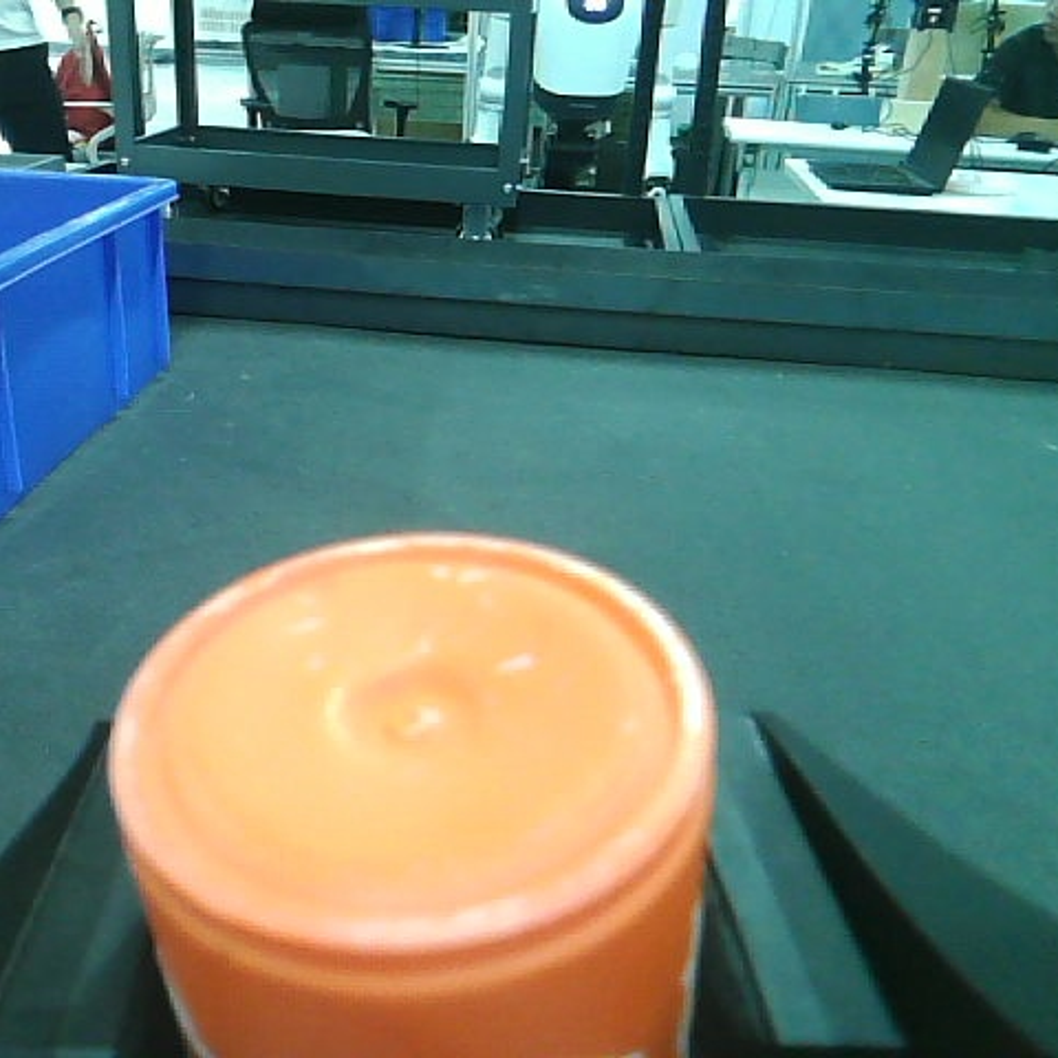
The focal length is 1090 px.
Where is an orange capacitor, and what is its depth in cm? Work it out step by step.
Location: (408, 726)
Edges: (111, 795), (715, 795)
Size in pixels = 715 - 111 = 604 px
Real size ~ 4.5 cm
Depth = focal length * real size / size in pixels = 1090 * 4.5 / 604 = 8.1 cm
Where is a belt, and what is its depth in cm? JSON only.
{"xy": [818, 549], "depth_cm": 74.0}
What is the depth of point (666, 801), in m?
0.08
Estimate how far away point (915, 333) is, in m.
1.06
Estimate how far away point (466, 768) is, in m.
0.08
